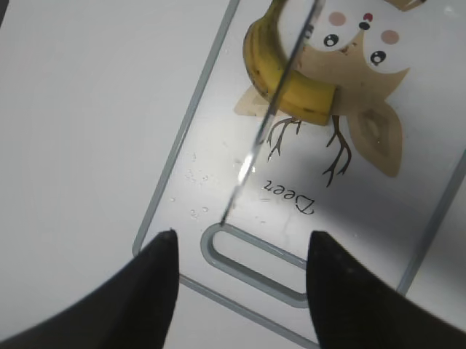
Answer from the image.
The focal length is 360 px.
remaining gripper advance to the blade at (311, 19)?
21.1 cm
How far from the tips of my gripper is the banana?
17.3 cm
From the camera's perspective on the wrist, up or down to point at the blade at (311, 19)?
up
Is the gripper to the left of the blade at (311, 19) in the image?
yes
